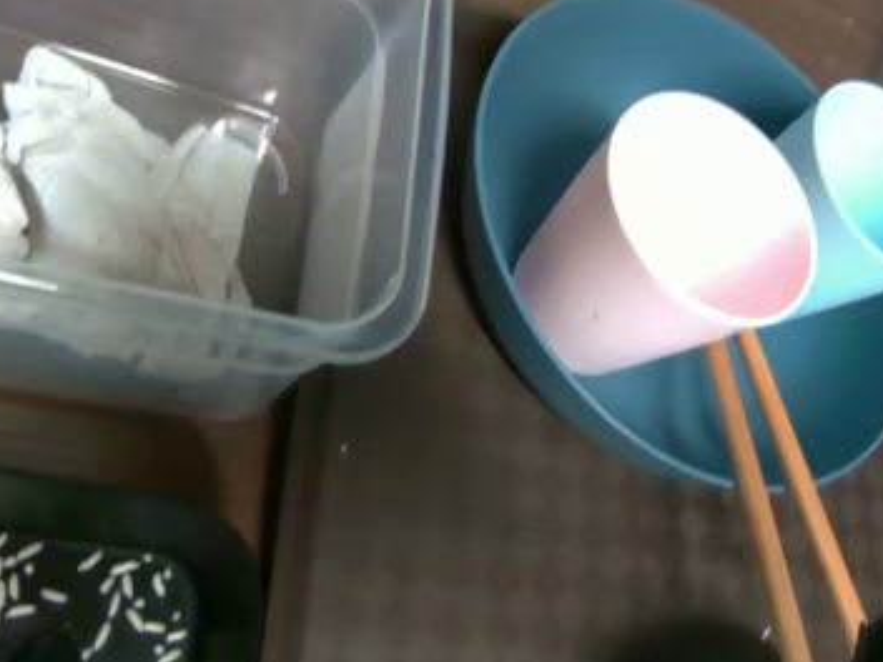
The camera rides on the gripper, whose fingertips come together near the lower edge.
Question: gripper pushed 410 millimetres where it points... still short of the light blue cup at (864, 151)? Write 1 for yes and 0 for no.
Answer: 0

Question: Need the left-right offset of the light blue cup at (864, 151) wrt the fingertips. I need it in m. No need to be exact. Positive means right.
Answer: +0.15

